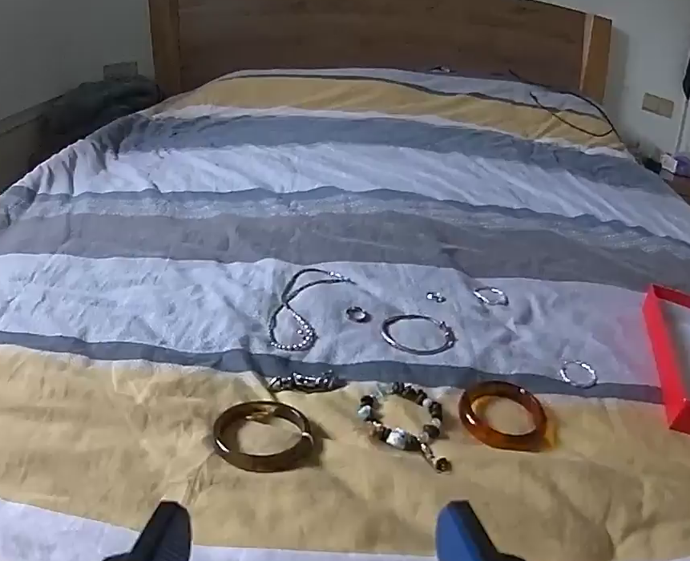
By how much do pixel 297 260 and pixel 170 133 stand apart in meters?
0.889

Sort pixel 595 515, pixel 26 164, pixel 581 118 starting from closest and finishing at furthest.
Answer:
pixel 595 515, pixel 581 118, pixel 26 164

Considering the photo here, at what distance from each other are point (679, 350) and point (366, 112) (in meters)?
1.185

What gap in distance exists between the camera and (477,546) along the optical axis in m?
0.090

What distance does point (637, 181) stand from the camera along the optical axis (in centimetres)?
114.4

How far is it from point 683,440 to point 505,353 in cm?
19.7

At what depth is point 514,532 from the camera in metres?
0.281

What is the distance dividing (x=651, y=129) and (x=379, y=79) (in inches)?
52.56

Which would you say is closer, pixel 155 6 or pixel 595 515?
pixel 595 515

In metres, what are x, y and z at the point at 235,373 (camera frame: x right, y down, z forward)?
(-0.095, 0.080, 0.414)

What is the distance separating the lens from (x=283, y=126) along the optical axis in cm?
127.8

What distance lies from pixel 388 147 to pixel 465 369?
0.766 m

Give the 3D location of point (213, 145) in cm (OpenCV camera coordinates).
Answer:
(-30.9, -33.7, 113.9)

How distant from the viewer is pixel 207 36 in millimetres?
1799

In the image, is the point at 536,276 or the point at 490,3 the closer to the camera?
the point at 536,276

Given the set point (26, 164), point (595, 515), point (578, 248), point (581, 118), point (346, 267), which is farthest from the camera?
point (26, 164)

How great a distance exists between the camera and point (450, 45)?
1778 mm

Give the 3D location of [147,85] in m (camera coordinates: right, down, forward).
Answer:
(-0.796, -0.857, 1.849)

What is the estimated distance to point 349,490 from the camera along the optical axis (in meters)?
0.310

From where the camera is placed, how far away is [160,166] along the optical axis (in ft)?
3.214

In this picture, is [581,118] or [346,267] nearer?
[346,267]

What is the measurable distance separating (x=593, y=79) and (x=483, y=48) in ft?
1.572

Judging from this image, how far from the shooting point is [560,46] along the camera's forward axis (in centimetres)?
172.8
